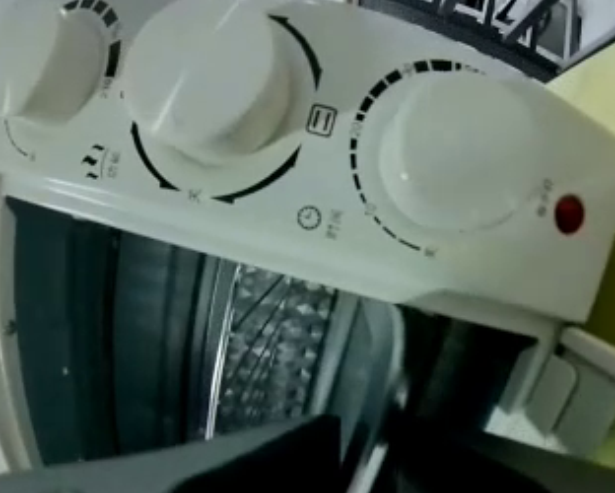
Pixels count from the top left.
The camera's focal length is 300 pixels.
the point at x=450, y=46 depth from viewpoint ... 70 mm
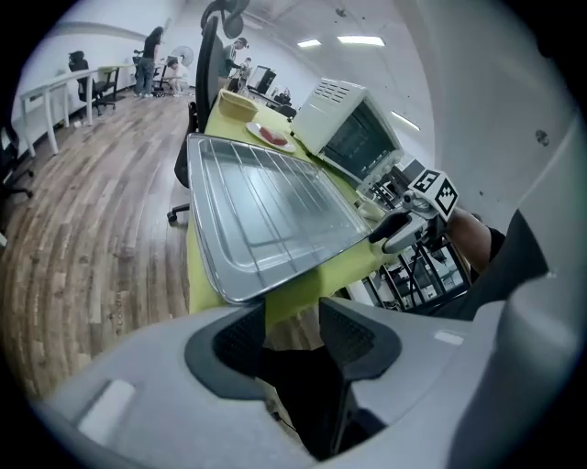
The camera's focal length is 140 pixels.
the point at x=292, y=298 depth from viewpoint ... 126 mm
